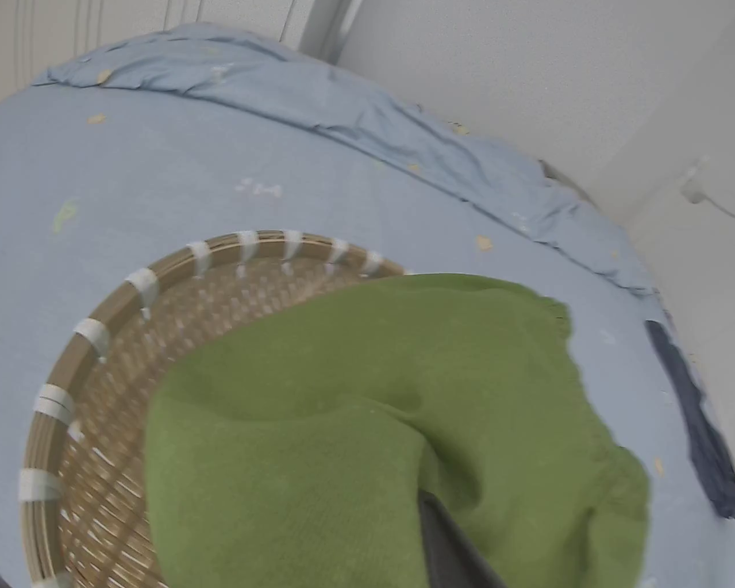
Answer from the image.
- nearer of the point at (580,99) and the point at (557,200): The point at (557,200).
- the point at (583,162) / the point at (365,65) distance: 1277 millimetres.
- depth reading for the point at (583,162): 1401 millimetres.
- camera-to-point at (431,234) distance: 396 millimetres.
